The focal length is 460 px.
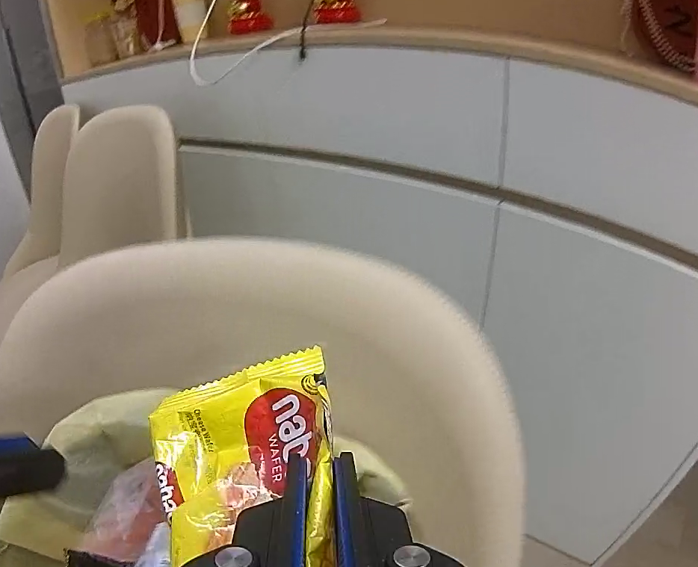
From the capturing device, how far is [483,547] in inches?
8.82

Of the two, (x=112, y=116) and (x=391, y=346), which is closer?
(x=391, y=346)

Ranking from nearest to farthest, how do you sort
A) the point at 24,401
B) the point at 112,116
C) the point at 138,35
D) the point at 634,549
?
the point at 24,401, the point at 112,116, the point at 634,549, the point at 138,35

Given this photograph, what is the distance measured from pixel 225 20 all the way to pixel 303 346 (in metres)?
1.090

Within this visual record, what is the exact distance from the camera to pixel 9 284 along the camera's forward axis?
3.685ft

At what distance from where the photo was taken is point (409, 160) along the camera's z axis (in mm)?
641

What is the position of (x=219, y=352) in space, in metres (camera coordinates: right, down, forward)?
(-0.072, 0.038, 0.248)

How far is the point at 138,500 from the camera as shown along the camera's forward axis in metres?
0.190

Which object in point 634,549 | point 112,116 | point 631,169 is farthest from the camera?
point 634,549

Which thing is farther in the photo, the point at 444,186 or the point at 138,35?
the point at 138,35

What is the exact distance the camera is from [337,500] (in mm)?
94

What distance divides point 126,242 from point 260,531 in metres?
0.804

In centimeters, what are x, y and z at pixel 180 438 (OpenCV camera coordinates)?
(-5.3, 4.8, 13.4)

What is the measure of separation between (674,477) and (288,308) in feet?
2.442

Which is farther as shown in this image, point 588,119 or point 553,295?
point 553,295

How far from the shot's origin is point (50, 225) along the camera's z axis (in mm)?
1163

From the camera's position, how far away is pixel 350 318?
9.32 inches

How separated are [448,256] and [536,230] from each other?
0.489 ft

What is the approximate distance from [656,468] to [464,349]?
2.117ft

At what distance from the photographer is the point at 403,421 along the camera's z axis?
0.230 metres

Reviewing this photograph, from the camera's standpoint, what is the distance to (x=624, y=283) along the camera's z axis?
0.524m

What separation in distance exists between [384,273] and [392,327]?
0.029 m

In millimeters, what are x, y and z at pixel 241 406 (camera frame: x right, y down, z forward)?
(-34, 38, 138)
